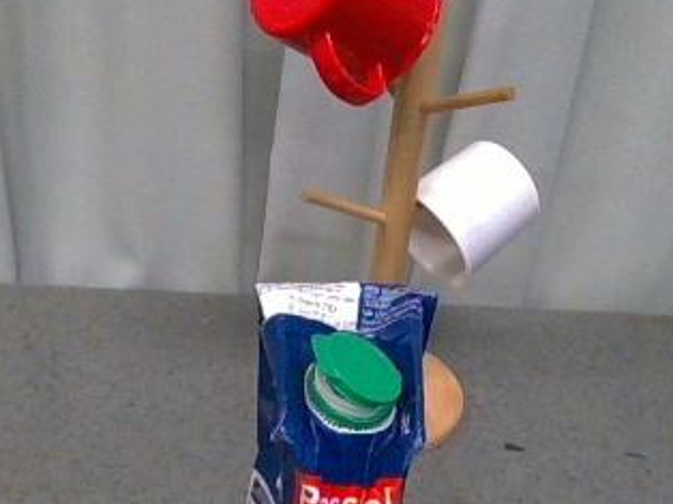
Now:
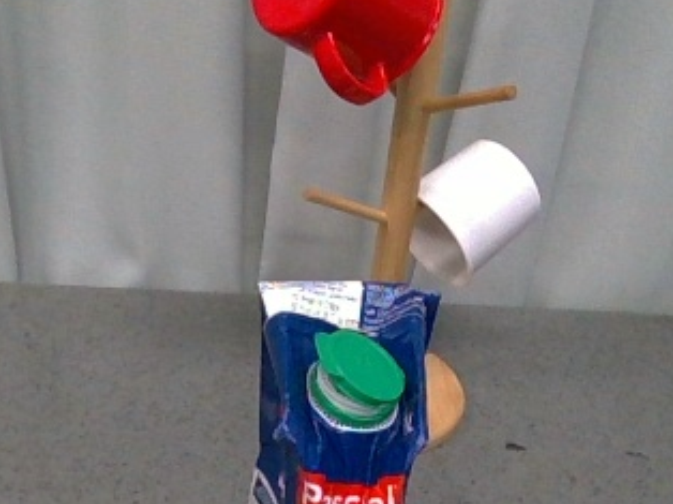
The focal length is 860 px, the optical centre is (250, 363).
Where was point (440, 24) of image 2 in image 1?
[438, 25]
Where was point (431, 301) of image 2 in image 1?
[429, 302]
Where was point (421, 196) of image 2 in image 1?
[419, 197]
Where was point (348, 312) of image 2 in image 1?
[345, 313]
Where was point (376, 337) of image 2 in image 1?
[373, 339]
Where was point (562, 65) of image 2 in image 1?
[561, 66]
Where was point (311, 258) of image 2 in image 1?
[310, 259]
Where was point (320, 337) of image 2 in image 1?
[317, 339]
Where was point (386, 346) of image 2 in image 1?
[384, 347]
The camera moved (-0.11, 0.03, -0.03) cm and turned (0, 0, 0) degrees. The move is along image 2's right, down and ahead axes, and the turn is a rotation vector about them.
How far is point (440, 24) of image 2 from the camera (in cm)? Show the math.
Match in image 1: (438, 25)
Lens distortion: small
Without the rotation = (438, 25) rotated by (0, 0, 0) degrees = (438, 25)
Shift in x = 438 - 440 = -2 px, too small to triangulate
Depth ≈ 43.6 cm
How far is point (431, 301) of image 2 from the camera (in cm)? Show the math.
Match in image 1: (429, 302)
Lens distortion: small
Without the rotation = (429, 302) rotated by (0, 0, 0) degrees = (429, 302)
Shift in x = 429 - 431 = -2 px, too small to triangulate
Depth ≈ 30.7 cm
